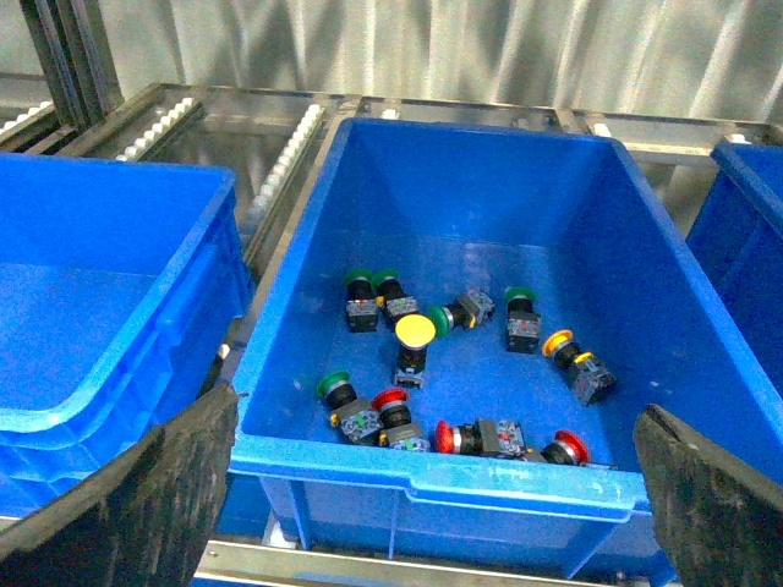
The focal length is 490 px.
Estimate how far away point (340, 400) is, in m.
0.486
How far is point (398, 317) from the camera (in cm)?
57.5
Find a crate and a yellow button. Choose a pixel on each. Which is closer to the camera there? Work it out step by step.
Crate: at (520, 217), depth ≈ 73.5 cm
Yellow button: at (414, 330), depth ≈ 51.9 cm
Depths: 51.9 < 73.5
Closer: yellow button
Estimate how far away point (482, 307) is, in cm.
59.4
